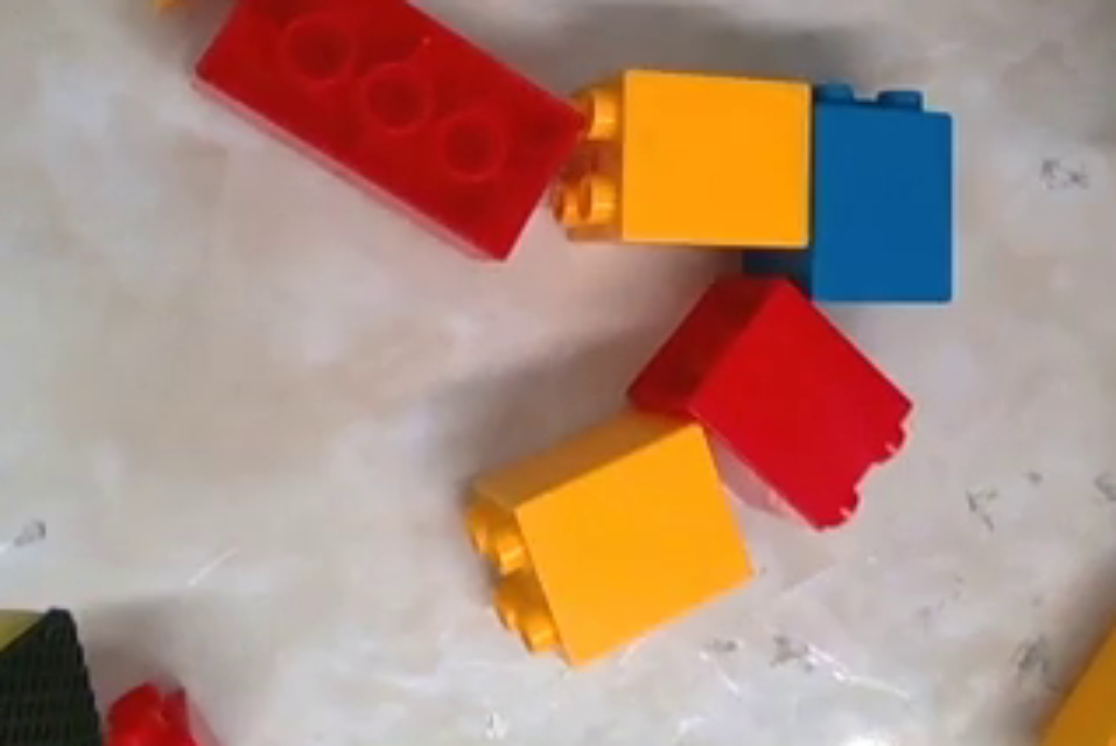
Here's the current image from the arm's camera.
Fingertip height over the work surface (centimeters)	17.8
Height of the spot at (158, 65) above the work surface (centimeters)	0.0
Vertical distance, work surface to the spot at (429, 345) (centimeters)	0.0
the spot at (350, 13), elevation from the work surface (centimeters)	2.1
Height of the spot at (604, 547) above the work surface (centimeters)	3.2
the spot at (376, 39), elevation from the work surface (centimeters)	2.1
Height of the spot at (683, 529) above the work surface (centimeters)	3.2
